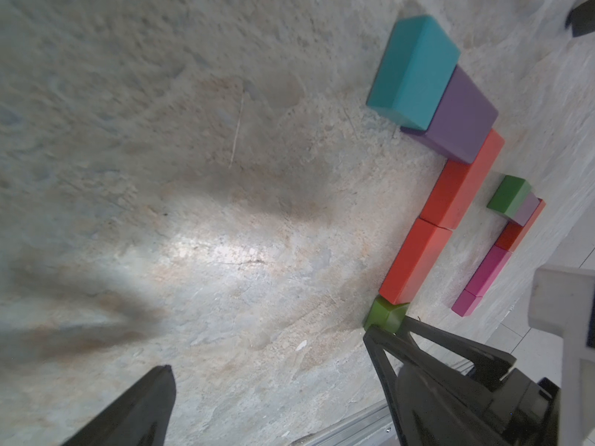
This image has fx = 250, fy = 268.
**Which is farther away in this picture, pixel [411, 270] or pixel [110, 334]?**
Looks like pixel [411, 270].

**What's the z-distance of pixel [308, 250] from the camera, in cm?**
About 12.8 centimeters from the camera.

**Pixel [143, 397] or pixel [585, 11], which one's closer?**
pixel [143, 397]

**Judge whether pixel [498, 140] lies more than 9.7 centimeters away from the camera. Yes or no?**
Yes

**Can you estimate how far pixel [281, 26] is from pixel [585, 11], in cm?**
~21.1 centimeters

